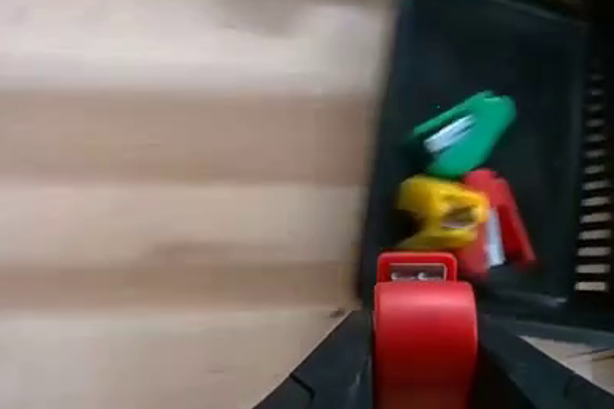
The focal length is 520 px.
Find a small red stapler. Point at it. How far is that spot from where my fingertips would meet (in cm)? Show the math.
Where the fingertips would meet: at (419, 330), depth ≈ 10.9 cm
Small red stapler: at (422, 371), depth ≈ 8.6 cm
Ahead = object depth - fingertip depth = 8.6 - 10.9 = -2.3 cm
Right of the fingertips ≈ -0.2 cm
Down from the fingertips ≈ 0.3 cm
Distance = √(ahead² + right² + down²) = √((-2.3)² + (-0.2)² + 0.3²) = 2.3 cm
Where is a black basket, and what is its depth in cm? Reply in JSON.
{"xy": [552, 162], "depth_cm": 21.6}
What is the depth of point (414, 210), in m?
0.184
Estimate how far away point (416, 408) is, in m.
0.089
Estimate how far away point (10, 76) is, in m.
0.161
